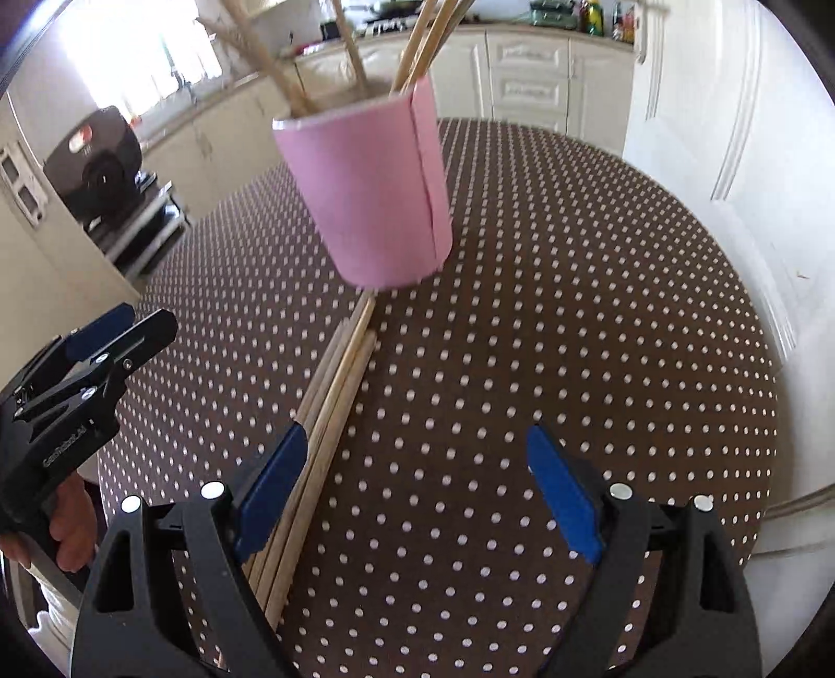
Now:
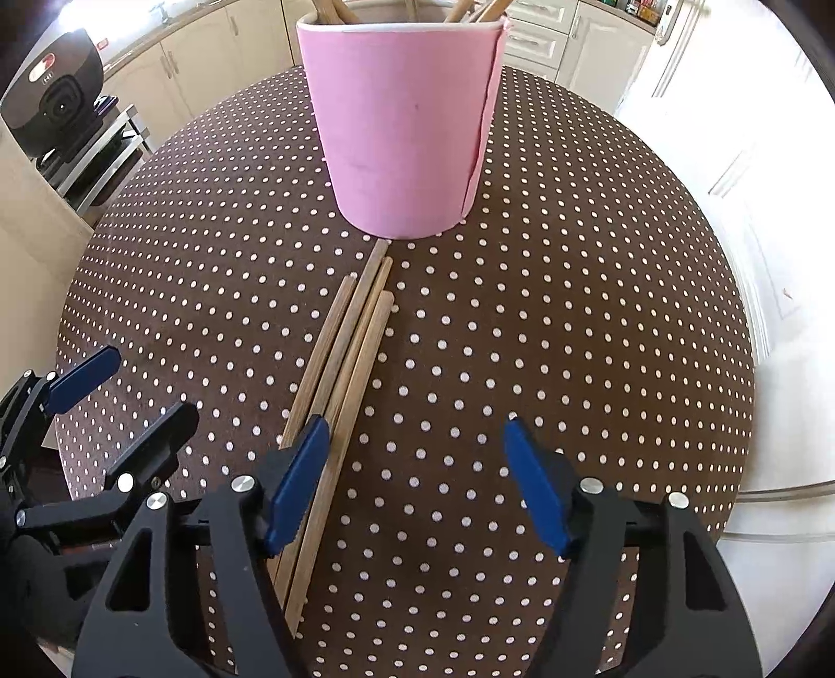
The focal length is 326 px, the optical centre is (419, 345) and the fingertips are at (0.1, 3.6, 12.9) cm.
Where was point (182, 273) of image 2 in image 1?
[214, 328]
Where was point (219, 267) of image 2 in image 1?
[243, 322]
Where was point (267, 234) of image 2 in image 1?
[281, 294]
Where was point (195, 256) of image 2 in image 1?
[225, 315]
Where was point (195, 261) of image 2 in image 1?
[225, 318]
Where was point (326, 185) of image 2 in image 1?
[327, 250]
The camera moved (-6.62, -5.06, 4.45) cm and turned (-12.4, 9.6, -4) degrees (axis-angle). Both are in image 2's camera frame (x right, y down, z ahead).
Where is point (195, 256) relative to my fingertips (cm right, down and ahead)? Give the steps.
Match in image 1: (225, 315)
Lens distortion: significant, but it mostly cancels in the depth
Corrected for the turn = (225, 315) rotated by (12.4, -9.6, 4) degrees = (134, 213)
Parallax in x = 134 − 195 = -61 px
Pixels from centre = 134 − 419 = -285 px
Depth = (focal length × move right − pixels from centre × move ahead) ÷ parallax = (326 × (-6.62) − (-285) × 4.45) ÷ (-61) = (-2158.12 − (-1268.25)) ÷ (-61) = -889.87 ÷ (-61) = 14.6 cm
Right of the camera ≈ -12.5 cm
Down from the camera ≈ -5.0 cm
From the fingertips = (right, down, depth) − fingertips = (-12.5, -5.0, 14.6) − (0.1, 3.6, 12.9) = (-12.6, -8.6, 1.7) cm
Between the fingers? no
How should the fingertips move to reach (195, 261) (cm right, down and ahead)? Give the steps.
Match in image 1: (225, 318)
Lens distortion: significant, but it mostly cancels in the depth
Corrected for the turn = (225, 318) rotated by (12.4, -9.6, 4) degrees = (134, 217)
Parallax in x = 134 − 195 = -61 px
Pixels from centre = 134 − 419 = -285 px
Depth = (focal length × move right − pixels from centre × move ahead) ÷ parallax = (326 × (-6.62) − (-285) × 4.45) ÷ (-61) = (-2158.12 − (-1268.25)) ÷ (-61) = -889.87 ÷ (-61) = 14.6 cm
Right of the camera ≈ -12.5 cm
Down from the camera ≈ -4.7 cm
From the fingertips = (right, down, depth) − fingertips = (-12.5, -4.7, 14.6) − (0.1, 3.6, 12.9) = (-12.6, -8.3, 1.7) cm
Between the fingers? no
